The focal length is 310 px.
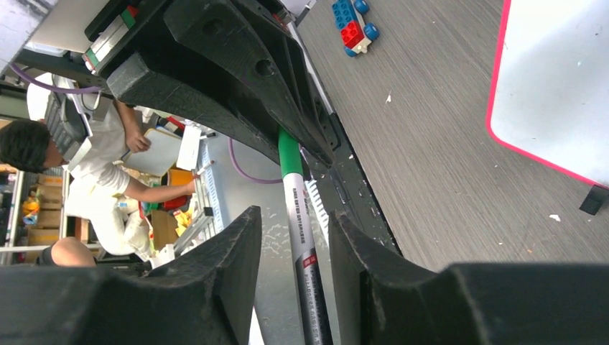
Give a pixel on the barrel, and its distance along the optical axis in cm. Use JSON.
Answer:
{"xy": [297, 209], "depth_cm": 14.1}

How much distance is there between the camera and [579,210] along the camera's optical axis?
1.062 ft

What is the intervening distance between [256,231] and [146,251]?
325.8cm

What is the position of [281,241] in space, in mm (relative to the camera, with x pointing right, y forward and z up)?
(-42, 674, -140)

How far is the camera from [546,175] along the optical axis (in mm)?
347

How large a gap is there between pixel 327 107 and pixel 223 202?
434mm

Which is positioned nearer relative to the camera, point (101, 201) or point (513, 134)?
point (513, 134)

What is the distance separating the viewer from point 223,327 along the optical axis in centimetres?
7.6

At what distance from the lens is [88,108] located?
771 millimetres

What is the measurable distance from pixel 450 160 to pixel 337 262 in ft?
1.23

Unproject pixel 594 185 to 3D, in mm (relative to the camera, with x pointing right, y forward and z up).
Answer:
(282, 296, -8)

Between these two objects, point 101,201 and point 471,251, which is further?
point 101,201

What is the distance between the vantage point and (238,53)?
0.415 feet

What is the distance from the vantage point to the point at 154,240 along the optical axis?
277.4cm

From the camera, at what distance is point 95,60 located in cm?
11.9

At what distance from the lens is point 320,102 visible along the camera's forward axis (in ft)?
2.02

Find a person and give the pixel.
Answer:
(43, 144)

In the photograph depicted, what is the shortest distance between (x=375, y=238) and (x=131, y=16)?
46.3 centimetres

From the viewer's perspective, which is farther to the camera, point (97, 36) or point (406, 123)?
point (406, 123)
